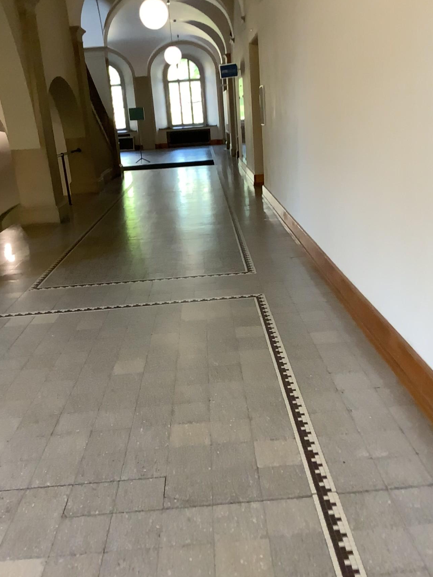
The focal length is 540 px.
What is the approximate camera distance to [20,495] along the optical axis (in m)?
2.32

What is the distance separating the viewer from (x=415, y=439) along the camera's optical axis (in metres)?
2.49

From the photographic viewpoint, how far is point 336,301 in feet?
14.0

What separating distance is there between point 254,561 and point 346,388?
1.27m

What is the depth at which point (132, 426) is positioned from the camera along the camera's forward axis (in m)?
2.76

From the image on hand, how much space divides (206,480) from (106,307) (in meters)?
2.40

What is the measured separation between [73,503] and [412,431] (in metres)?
1.54

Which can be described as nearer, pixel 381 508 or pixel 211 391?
pixel 381 508

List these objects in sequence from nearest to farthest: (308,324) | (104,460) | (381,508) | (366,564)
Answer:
(366,564) → (381,508) → (104,460) → (308,324)

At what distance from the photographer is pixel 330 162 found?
4.15m

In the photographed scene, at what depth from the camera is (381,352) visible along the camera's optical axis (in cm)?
323

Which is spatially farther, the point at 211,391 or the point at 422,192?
the point at 211,391

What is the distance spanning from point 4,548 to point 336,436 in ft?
4.77

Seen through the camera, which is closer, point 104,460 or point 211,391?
point 104,460

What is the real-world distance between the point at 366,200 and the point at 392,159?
1.70 feet

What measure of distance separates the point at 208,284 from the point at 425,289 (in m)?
2.45

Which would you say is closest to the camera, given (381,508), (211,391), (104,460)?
(381,508)

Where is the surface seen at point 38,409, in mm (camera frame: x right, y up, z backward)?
(-973, -657, -2993)

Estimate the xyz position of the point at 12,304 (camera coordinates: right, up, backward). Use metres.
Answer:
(-1.77, -0.14, -4.74)

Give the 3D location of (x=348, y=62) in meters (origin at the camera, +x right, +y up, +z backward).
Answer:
(0.87, 1.48, -3.48)

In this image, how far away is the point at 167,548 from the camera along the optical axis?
199cm

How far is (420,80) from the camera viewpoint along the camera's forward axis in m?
2.42

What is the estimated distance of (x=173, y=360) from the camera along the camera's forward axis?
3.45 meters
